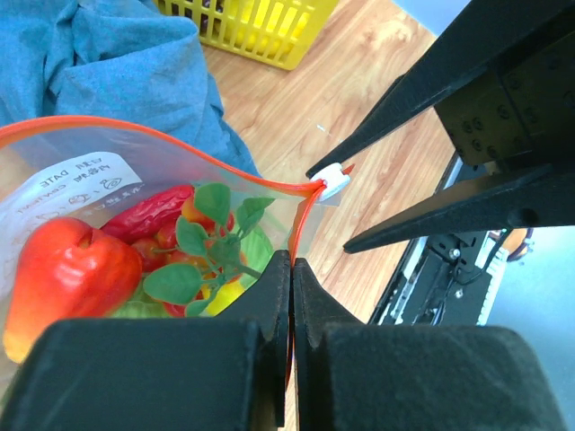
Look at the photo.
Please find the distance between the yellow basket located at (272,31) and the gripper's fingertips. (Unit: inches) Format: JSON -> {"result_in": 13.4}
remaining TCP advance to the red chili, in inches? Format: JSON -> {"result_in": 1.8}
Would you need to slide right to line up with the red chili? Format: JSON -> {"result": false}
